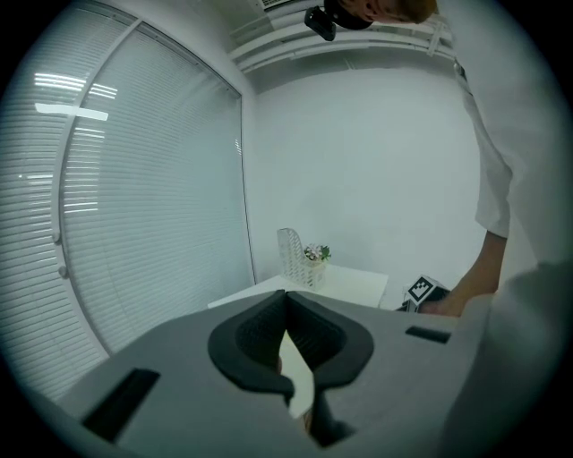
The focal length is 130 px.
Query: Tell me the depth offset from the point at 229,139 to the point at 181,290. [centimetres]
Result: -40.4 centimeters.
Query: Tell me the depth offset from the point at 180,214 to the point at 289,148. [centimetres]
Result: 64.8 centimeters.
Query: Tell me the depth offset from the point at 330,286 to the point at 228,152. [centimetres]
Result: 28.9 centimeters.
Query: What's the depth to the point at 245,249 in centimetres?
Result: 112.2 centimeters.
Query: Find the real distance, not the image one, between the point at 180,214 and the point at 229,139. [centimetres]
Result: 76.0 centimeters.
